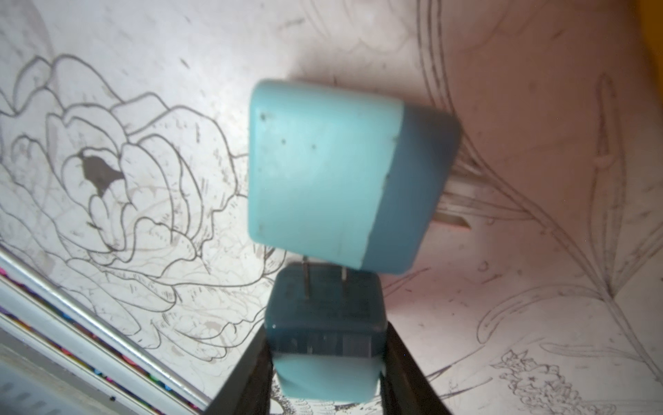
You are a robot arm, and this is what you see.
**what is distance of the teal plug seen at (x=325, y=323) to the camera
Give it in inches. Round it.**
3 inches

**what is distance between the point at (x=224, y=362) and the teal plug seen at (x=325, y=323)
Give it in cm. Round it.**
9 centimetres

